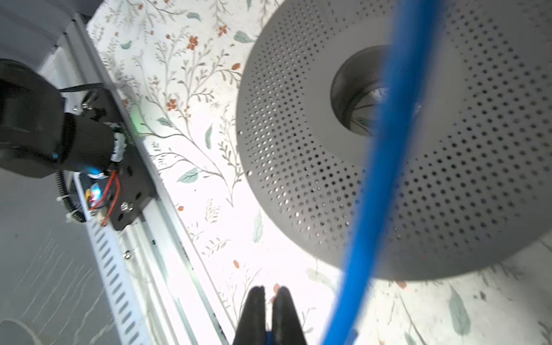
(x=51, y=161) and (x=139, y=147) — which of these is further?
(x=139, y=147)

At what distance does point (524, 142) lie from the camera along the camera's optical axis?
0.133m

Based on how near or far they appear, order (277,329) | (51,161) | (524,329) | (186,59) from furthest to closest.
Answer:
(186,59), (51,161), (524,329), (277,329)

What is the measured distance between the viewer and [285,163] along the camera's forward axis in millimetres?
185

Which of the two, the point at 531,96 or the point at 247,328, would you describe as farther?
the point at 531,96

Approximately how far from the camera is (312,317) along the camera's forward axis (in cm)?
23.2

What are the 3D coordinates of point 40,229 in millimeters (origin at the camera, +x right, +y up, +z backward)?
(-350, -78, -423)

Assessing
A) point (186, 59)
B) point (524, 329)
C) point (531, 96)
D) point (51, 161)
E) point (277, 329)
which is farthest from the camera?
point (186, 59)

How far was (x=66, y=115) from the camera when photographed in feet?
1.034

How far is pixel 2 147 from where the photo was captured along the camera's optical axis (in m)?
0.243

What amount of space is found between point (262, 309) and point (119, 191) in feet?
1.053

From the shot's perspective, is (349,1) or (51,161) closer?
(349,1)

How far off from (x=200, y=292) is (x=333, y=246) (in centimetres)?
17.2

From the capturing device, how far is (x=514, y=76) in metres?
0.137

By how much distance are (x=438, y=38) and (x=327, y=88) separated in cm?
6.7

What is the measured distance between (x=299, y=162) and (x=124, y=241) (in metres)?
0.262

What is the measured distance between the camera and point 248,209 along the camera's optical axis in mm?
271

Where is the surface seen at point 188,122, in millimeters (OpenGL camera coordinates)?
(-103, 56, -322)

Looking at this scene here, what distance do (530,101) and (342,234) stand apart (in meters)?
0.110

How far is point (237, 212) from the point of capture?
275 mm

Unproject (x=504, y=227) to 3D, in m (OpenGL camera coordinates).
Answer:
(0.104, -0.022, -0.133)

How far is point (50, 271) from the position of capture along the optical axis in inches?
15.47

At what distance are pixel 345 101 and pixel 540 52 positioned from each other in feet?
0.341
